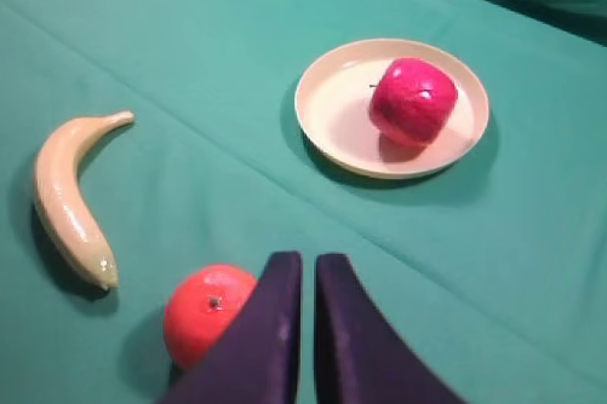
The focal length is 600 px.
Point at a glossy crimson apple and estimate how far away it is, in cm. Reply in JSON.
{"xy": [413, 101], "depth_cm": 50.2}
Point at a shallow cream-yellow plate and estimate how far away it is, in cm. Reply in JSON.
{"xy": [335, 107], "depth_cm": 59.4}
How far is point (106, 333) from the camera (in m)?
0.449
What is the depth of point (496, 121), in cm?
57.7
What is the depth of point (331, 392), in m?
0.086
